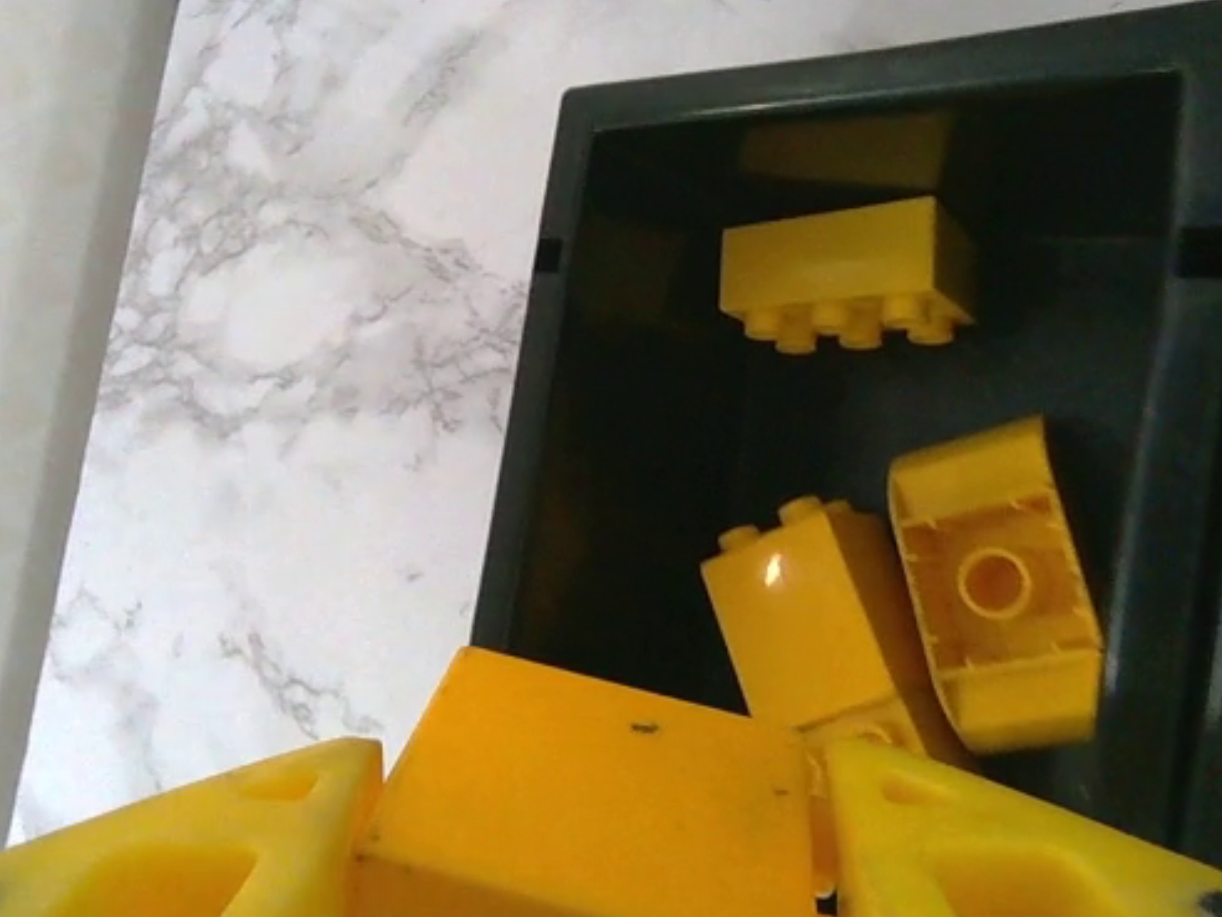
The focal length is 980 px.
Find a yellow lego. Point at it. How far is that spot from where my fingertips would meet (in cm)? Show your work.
Where the fingertips would meet: at (594, 793), depth ≈ 9.3 cm
Yellow lego: at (1012, 632), depth ≈ 18.3 cm
Ahead = object depth − fingertip depth = 18.3 − 9.3 = 9.0 cm
Right of the fingertips ≈ 7.9 cm
Down from the fingertips ≈ 0.5 cm
Distance = √(ahead² + right² + down²) = √(9.0² + 7.9² + 0.5²) = 12.0 cm
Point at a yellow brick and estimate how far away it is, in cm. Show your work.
Pixel: (584, 841)
Opposite edges: (371, 826), (808, 826)
Size in pixels = 808 − 371 = 437 px
Physical size ≈ 3.5 cm
Distance from the camera = focal length × physical size / size in pixels = 980 × 3.5 / 437 = 7.8 cm
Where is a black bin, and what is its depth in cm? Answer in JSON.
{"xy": [1099, 177], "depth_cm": 17.0}
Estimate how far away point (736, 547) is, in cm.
21.0
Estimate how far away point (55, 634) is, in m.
0.461
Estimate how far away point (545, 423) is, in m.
0.189
